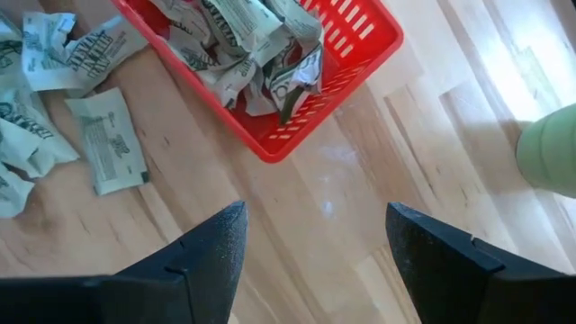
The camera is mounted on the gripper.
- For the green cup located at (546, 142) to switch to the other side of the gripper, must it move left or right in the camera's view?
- left
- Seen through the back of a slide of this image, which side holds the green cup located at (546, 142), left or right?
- left
